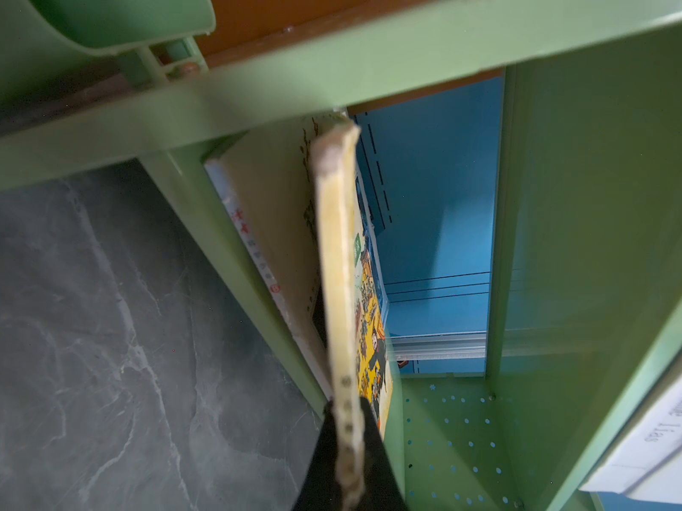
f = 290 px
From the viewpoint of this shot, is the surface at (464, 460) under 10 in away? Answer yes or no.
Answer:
no
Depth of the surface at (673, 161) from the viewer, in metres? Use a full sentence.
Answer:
In camera coordinates, the surface at (673, 161) has a depth of 0.085 m.
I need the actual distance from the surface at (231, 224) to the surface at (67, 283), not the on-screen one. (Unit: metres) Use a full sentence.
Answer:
Measured in 3D, the distance from the surface at (231, 224) to the surface at (67, 283) is 0.132 m.
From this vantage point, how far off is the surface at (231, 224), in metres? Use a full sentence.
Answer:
Seen from the camera, the surface at (231, 224) lies at a depth of 0.099 m.
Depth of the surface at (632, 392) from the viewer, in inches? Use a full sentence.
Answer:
The distance from the camera to the surface at (632, 392) is 4.8 in.
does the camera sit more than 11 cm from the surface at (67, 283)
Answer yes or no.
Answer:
yes
